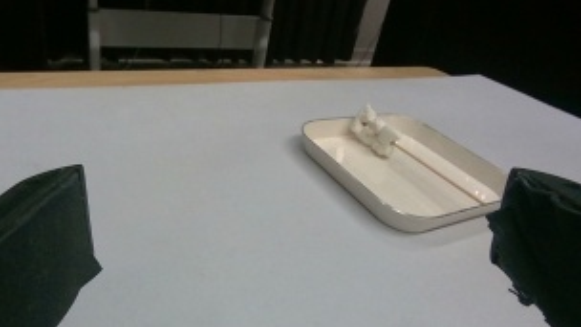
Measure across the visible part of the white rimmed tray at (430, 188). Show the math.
Physical span ~ 15.4 cm
Edges: (318, 121), (475, 215)
Span in the image = sqrt((475 - 318)**2 + (215 - 121)**2) = 183 px
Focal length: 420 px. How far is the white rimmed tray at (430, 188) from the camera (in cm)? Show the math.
Depth = focal length * physical span / span in the image = 420 * 15.4 / 183 = 35.3 cm
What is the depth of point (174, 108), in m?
0.41
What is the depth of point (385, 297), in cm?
23.6
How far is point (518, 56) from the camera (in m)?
0.99
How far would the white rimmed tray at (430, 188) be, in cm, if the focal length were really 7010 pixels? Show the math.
Depth = focal length * physical span / span in the image = 7010 * 15.4 / 183 = 589.9 cm
